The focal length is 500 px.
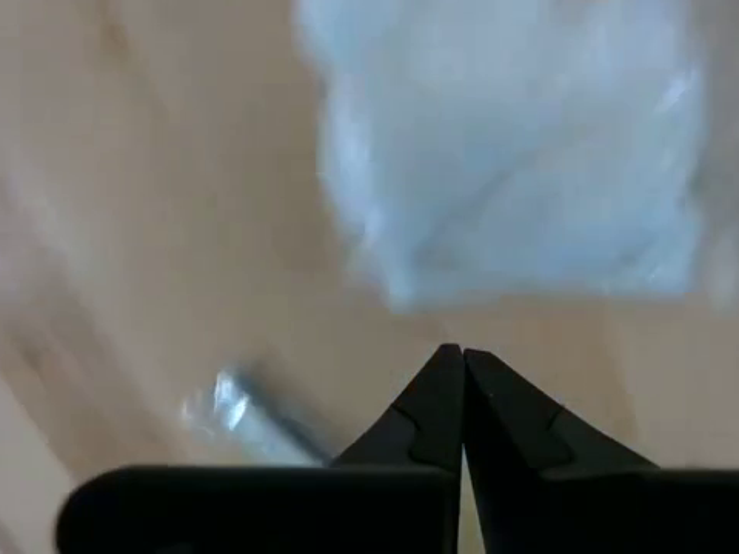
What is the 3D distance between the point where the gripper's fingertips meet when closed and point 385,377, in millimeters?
39

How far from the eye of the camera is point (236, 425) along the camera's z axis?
15.2 centimetres

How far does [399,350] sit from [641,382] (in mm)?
67

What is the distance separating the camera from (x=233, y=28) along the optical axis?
12.0 cm

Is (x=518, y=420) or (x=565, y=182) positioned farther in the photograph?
(x=565, y=182)

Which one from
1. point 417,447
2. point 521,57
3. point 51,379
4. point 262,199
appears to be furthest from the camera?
point 51,379

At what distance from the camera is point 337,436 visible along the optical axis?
0.495ft

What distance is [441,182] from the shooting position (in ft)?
0.402

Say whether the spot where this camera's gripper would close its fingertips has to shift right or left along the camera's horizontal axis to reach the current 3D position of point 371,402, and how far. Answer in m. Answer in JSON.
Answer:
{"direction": "left", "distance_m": 0.019}

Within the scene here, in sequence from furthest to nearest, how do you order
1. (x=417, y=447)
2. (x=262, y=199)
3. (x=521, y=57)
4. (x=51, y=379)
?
(x=51, y=379), (x=262, y=199), (x=521, y=57), (x=417, y=447)

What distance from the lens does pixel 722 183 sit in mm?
112

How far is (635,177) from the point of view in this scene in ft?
0.376

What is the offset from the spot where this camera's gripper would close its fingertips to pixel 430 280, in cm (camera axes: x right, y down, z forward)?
(-0.4, -1.8, 2.3)

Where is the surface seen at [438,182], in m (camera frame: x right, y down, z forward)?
(0.017, -0.023, 0.123)

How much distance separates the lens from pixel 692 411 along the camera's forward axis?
5.14 inches

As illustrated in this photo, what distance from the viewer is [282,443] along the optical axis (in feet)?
0.498

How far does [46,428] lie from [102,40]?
0.119 m

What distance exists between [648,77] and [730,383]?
0.084 m

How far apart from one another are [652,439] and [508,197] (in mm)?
82

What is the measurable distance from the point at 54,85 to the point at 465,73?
0.334 feet

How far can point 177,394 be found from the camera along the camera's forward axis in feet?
0.509

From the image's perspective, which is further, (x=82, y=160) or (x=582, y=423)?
(x=82, y=160)

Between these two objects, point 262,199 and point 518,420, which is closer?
point 518,420

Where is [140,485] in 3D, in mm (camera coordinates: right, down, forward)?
(-16, 15, 37)

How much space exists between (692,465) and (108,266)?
0.574 ft

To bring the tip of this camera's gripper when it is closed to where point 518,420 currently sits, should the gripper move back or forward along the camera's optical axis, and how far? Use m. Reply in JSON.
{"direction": "back", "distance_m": 0.039}

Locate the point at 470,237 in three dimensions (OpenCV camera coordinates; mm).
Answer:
(26, -10, 126)
